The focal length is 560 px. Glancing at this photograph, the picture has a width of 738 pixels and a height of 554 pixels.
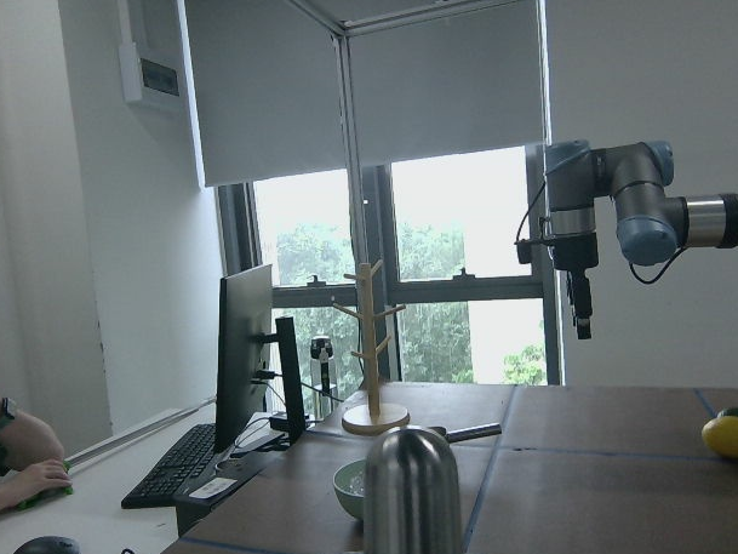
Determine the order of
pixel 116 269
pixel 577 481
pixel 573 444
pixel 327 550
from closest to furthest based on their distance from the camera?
pixel 327 550, pixel 577 481, pixel 573 444, pixel 116 269

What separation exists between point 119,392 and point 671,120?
2184 mm

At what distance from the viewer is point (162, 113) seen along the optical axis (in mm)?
2393

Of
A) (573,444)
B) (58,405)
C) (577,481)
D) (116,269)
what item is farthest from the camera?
(116,269)

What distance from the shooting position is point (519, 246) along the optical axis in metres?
0.969

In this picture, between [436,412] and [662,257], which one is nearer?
[662,257]

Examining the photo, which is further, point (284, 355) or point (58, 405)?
point (58, 405)

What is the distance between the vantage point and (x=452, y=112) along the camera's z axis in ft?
7.112

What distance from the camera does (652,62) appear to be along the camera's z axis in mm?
1878

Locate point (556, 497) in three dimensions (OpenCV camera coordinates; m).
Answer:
(0.291, 0.342, 0.866)

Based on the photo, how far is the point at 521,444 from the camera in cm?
107.4

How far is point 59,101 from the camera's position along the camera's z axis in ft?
6.125

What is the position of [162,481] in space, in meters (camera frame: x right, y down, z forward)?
(-0.424, 0.422, 1.159)

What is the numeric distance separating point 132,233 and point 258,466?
1434mm

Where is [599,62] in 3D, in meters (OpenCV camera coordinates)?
(0.784, -0.731, 1.922)

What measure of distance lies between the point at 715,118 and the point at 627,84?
11.98 inches

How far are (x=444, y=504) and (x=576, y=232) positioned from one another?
0.835 metres

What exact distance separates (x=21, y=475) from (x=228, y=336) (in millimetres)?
546

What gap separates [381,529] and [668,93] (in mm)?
2110

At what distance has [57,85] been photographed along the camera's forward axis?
185.8 centimetres

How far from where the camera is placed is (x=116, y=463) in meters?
1.340

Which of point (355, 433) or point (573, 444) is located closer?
point (573, 444)

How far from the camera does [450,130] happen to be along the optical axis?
2183 millimetres
